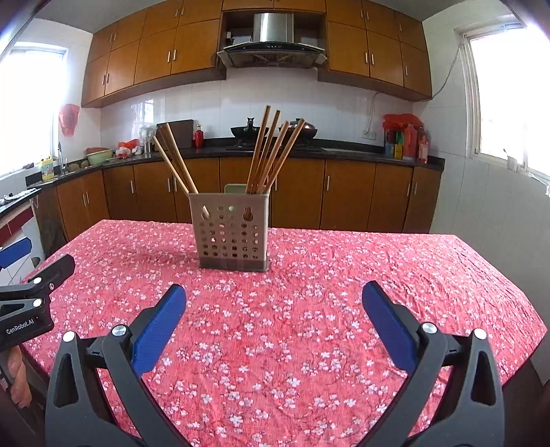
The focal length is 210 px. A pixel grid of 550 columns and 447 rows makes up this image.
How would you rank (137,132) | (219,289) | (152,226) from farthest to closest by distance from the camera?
(137,132)
(152,226)
(219,289)

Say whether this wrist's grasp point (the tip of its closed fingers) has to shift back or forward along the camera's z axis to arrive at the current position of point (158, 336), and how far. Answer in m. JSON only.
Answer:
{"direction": "back", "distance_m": 0.054}

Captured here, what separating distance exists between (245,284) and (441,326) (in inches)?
13.19

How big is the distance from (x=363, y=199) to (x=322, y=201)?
336mm

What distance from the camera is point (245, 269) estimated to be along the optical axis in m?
0.38

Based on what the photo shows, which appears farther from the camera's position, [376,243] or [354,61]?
[354,61]

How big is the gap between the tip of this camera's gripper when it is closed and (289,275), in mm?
250

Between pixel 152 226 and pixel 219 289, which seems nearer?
pixel 219 289

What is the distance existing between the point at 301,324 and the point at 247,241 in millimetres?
164

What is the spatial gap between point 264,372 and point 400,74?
223.7cm

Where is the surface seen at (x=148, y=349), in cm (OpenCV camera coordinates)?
(-5.3, 5.2, 6.5)

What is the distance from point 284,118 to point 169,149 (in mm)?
1813

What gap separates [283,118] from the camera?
1854 mm

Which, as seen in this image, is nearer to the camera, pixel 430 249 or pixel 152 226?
pixel 430 249

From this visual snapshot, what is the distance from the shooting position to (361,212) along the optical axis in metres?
1.62

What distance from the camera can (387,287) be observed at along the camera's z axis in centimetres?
33.1

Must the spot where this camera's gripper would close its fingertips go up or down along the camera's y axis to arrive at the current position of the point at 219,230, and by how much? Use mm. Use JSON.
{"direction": "up", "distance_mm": 24}

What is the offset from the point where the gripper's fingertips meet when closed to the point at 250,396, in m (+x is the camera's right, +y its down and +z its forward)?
(-0.027, 0.142, 0.035)

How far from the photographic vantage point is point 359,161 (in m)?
1.46

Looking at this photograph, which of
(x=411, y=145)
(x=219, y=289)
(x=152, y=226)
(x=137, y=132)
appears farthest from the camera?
(x=137, y=132)

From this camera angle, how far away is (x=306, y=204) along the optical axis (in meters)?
1.59

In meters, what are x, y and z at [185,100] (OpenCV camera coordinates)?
(-0.903, -1.234, 1.744)

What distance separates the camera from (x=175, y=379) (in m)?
0.17

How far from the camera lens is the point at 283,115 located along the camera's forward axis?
1.84 m

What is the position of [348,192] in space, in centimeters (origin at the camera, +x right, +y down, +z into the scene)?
(56.1, -23.8, 155.2)

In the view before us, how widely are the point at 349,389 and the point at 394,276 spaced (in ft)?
0.85

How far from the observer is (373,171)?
1488 millimetres
